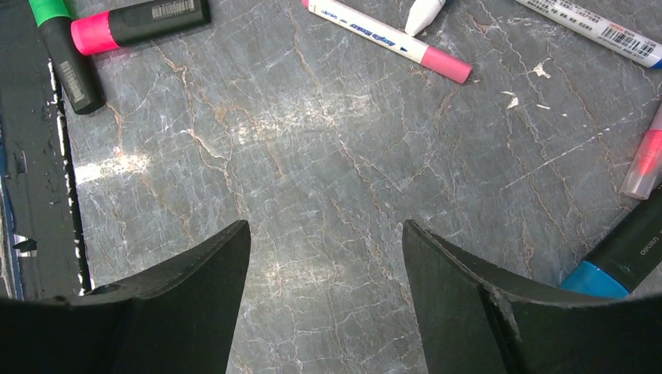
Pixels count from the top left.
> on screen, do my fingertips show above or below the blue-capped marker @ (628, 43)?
In the frame, the fingertips are below the blue-capped marker @ (628, 43).
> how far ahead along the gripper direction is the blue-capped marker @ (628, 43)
Approximately 102 mm.
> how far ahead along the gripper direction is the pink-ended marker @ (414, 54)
Approximately 121 mm.
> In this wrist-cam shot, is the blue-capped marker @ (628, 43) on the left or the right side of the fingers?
Pretty sure it's right.
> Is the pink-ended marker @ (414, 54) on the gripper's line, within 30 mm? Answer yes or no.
no
